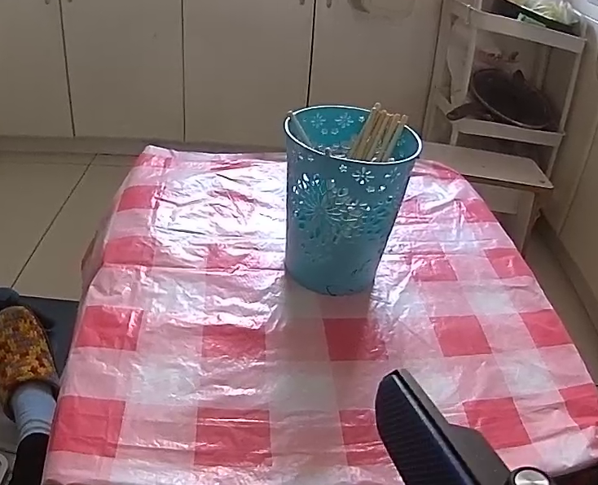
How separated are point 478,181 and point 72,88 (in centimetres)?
120.7

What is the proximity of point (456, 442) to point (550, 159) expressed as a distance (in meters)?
1.468

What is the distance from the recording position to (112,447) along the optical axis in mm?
326

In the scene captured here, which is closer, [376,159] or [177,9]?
[376,159]

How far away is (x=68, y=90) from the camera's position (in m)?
1.401

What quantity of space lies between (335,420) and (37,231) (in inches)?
43.80

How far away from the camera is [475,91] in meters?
1.301

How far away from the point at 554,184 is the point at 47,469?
1.462m

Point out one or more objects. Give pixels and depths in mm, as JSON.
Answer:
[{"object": "teal perforated bin", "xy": [348, 206], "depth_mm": 444}]

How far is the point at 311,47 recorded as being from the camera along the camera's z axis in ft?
4.478

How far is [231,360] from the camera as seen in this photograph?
42.3 cm

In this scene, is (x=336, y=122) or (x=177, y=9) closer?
(x=336, y=122)

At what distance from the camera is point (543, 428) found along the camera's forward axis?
391 mm

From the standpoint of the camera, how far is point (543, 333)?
1.629 feet

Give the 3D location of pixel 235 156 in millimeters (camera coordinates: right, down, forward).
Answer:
(-91, -126, 727)

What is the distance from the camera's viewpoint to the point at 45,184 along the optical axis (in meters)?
1.390

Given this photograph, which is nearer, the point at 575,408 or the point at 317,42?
the point at 575,408

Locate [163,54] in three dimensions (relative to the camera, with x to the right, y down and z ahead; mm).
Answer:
(-377, -554, 1354)
